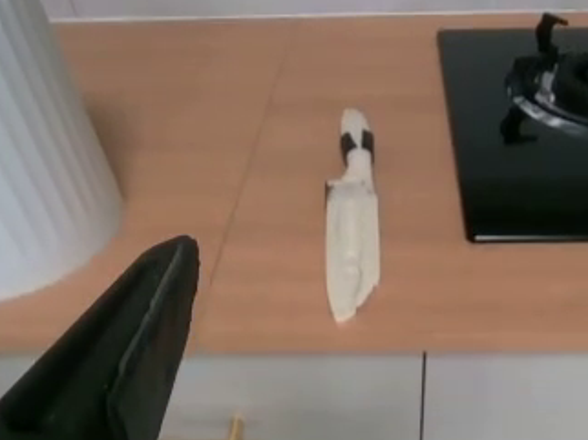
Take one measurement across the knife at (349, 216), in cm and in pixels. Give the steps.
Physical size ≈ 4.0 cm
Edge pixels: (327, 216), (377, 216)
Apparent size = 377 − 327 = 50 px
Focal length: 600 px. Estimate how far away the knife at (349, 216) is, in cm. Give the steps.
Distance from the camera = focal length × physical size / apparent size = 600 × 4.0 / 50 = 48.0 cm
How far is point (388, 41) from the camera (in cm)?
76.6
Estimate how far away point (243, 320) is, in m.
0.42
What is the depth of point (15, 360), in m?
0.43
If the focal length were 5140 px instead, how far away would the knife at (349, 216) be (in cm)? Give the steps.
Distance from the camera = focal length × physical size / apparent size = 5140 × 4.0 / 50 = 411.2 cm
